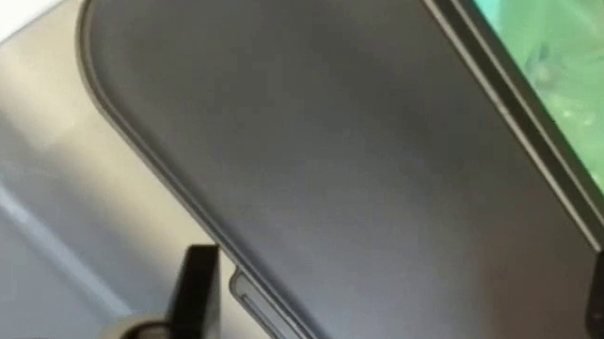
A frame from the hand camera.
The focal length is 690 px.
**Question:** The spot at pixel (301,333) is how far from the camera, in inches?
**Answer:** 8.4 in

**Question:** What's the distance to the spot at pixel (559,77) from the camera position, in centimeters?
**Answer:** 28.0 cm

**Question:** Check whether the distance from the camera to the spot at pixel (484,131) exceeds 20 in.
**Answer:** nope

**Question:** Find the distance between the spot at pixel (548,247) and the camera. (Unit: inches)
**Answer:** 10.0 in

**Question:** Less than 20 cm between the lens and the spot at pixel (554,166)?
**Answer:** nope

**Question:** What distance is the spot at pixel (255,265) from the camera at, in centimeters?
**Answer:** 20.9 cm

